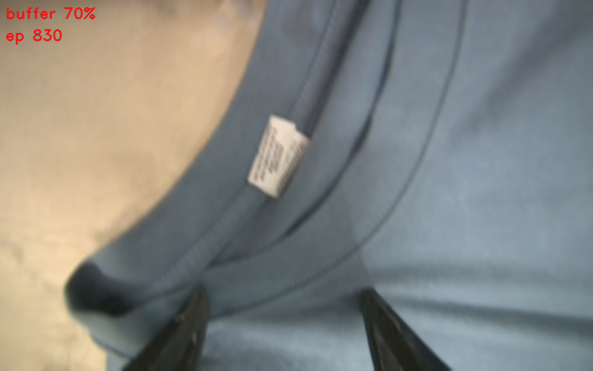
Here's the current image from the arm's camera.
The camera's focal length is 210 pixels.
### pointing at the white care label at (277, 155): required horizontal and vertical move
2 mm to the left; 57 mm up.

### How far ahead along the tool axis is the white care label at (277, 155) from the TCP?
21 mm.

